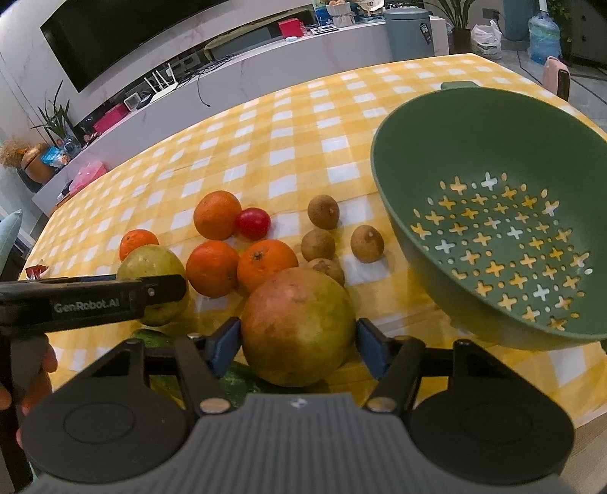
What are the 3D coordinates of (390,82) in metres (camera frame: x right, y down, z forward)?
(0.144, -0.276, 0.374)

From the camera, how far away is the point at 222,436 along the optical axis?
48mm

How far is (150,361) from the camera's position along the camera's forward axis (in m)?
0.08

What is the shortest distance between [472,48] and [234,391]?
2.21m

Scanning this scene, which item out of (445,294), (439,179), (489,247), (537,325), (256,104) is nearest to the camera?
(537,325)

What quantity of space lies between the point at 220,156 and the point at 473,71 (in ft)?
1.48

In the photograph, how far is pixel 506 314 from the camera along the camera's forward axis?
0.254 ft

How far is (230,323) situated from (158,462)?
8.3cm

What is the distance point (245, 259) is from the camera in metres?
0.20

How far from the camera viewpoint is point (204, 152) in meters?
0.40

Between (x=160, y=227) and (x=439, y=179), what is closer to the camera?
(x=439, y=179)

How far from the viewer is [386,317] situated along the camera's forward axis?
0.571 feet

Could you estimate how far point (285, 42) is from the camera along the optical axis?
4.316 feet

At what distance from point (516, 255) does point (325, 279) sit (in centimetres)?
15.3

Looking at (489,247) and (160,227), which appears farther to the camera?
(160,227)

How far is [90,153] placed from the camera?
156.8cm

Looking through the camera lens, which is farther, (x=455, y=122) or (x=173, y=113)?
(x=173, y=113)

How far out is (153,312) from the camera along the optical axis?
0.18 m

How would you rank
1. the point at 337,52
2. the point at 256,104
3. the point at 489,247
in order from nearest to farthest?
1. the point at 489,247
2. the point at 256,104
3. the point at 337,52

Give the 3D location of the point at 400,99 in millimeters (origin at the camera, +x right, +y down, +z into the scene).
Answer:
(139, -215, 331)

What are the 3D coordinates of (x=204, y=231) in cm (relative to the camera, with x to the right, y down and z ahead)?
(-8.8, -2.3, 25.2)

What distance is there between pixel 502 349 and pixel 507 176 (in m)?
0.15

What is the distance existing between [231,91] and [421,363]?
68.91 inches
